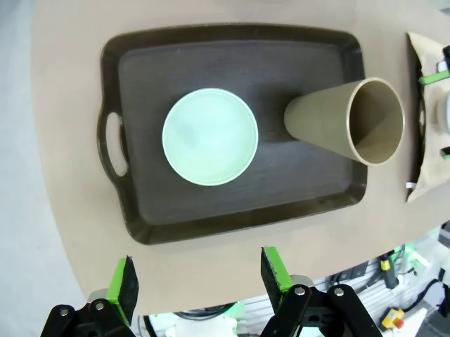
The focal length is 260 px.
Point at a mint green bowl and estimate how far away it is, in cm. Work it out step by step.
Location: (209, 135)
Edges: (210, 88), (210, 185)
Size in the image = 185 − 88 = 97 px
Physical size ≈ 11.6 cm
Depth = focal length × physical size / size in the image = 260 × 11.6 / 97 = 31.1 cm
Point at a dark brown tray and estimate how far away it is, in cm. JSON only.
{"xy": [211, 49], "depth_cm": 32.5}
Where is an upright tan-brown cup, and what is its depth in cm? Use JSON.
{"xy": [344, 123], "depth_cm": 20.5}
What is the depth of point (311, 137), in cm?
29.4
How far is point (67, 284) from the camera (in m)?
1.258
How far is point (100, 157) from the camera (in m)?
0.295
